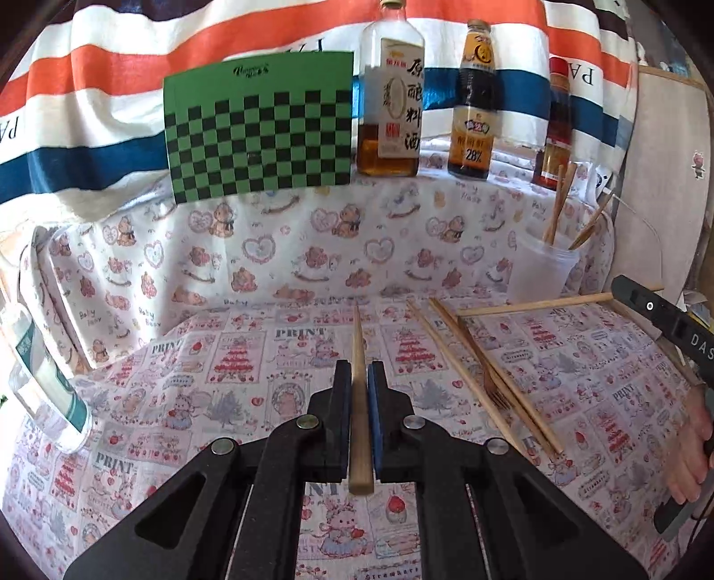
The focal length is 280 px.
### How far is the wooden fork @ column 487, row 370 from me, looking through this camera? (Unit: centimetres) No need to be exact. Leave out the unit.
24

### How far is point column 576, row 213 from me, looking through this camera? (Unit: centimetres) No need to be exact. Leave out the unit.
33

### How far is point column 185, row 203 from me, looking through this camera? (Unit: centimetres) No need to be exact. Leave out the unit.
23

